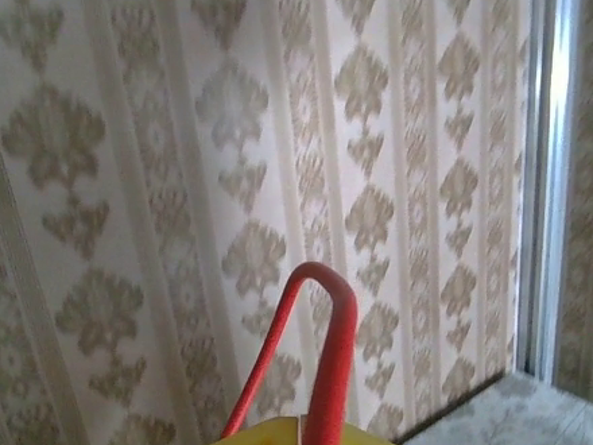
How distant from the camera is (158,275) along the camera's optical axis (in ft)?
1.399

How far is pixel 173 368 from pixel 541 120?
1.729 feet

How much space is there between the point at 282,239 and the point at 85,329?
18.8 cm

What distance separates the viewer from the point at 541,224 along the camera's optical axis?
0.694m

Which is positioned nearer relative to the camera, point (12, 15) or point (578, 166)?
point (12, 15)

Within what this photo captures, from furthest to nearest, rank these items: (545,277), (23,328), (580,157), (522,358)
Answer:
(522,358)
(545,277)
(580,157)
(23,328)

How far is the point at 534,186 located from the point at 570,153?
58 millimetres

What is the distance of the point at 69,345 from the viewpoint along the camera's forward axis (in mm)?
394

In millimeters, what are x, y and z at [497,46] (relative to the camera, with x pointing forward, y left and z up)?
(614, -231, 202)

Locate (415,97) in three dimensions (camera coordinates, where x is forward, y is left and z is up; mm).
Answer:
(554, -124, 129)

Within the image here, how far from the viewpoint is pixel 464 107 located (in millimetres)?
602

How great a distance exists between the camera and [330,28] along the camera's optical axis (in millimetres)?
478

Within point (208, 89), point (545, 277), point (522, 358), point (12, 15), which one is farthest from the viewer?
point (522, 358)

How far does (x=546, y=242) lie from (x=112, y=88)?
0.577 metres

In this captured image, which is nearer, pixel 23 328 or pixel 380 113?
pixel 23 328

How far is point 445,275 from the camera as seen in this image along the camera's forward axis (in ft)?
2.109

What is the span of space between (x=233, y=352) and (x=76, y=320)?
5.87 inches

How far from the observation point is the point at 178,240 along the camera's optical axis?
1.412 feet

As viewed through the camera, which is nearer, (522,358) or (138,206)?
(138,206)

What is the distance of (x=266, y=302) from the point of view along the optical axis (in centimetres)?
49.4

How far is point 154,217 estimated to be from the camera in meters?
0.415

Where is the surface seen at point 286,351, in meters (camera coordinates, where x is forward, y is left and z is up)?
(0.520, 0.010, -0.129)

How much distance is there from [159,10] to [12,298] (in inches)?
9.18
